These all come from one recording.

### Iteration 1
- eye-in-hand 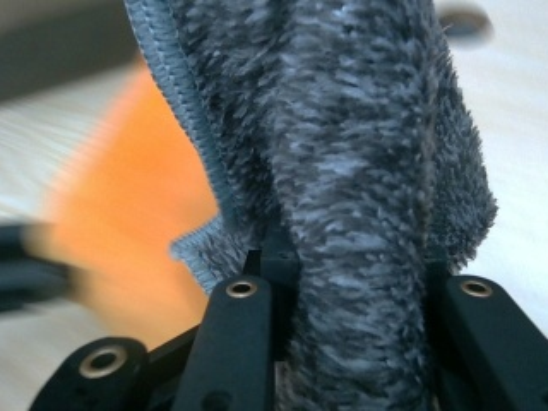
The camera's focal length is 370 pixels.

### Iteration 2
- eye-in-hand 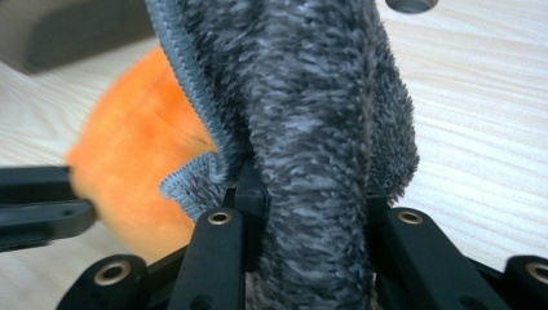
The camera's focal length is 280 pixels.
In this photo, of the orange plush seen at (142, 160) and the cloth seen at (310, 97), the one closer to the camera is the cloth.
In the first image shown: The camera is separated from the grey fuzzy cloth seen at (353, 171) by 70 mm.
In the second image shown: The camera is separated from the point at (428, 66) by 237 mm.
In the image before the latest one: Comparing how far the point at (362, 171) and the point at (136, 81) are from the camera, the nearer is the point at (362, 171).
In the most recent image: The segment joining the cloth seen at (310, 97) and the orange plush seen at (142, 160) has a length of 66 mm.
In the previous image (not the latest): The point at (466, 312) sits 63 mm from the camera.
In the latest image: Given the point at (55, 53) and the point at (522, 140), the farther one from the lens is the point at (55, 53).
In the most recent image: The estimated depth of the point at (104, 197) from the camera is 105 mm.
